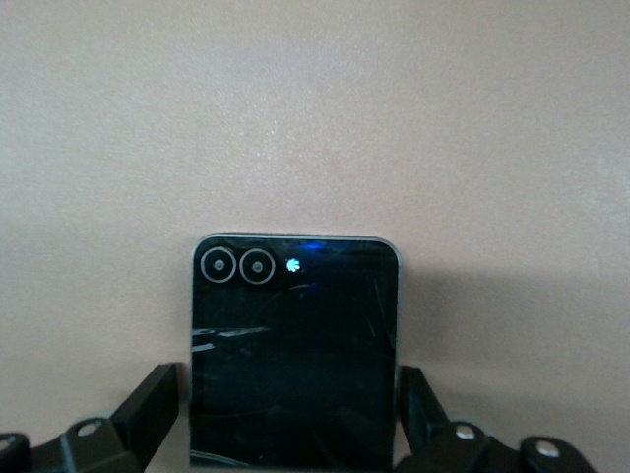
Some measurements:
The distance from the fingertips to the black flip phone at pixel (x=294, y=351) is 0.04 meters.
